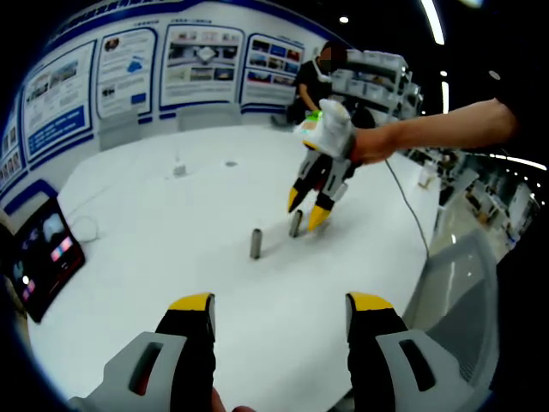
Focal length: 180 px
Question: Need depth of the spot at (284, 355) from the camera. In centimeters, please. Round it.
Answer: I'd estimate 16 centimeters.

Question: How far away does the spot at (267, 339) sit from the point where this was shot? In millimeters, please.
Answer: Looks like 181 millimeters.

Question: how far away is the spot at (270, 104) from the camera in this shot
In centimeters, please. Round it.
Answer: 231 centimeters or so.

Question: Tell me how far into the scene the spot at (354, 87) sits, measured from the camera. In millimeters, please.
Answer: The spot at (354, 87) sits about 2031 millimeters away.

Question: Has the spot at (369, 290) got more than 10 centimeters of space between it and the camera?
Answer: yes

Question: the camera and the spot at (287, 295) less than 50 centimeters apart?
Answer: yes

